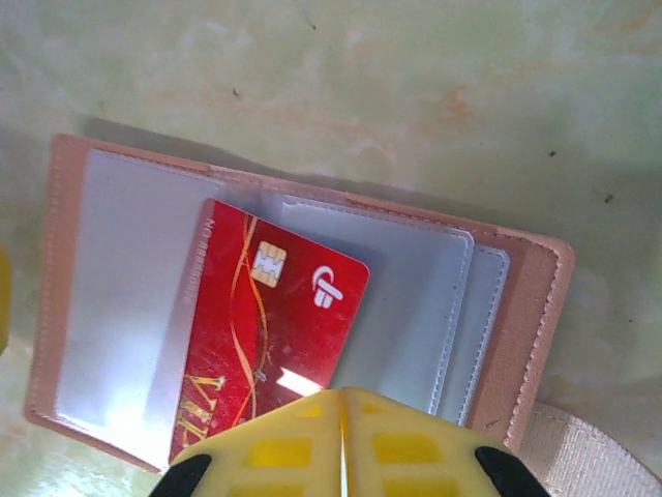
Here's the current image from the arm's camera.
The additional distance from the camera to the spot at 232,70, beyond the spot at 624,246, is 1.1 inches.
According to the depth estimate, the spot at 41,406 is 5.9 inches from the camera.
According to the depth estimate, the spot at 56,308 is 5.7 inches from the camera.
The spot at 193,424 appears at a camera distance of 5.0 inches.
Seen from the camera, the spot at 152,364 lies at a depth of 5.2 inches.
